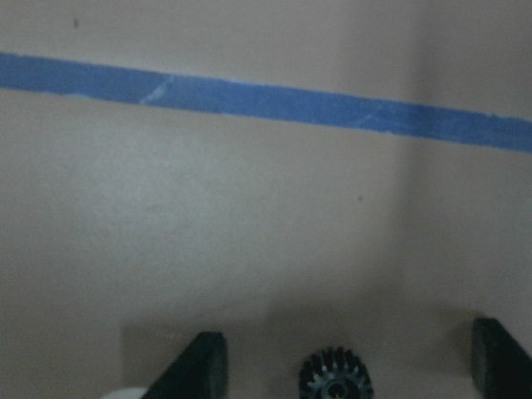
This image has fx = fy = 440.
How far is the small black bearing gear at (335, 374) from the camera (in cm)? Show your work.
True size ≈ 2.1 cm
Endpoints: (299, 374), (368, 374)
Size in the image = 368 − 299 = 69 px
Depth = focal length × true size / size in the image = 440 × 2.1 / 69 = 13.4 cm
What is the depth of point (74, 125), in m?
0.13
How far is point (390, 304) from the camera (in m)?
0.14
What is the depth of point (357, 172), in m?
0.14
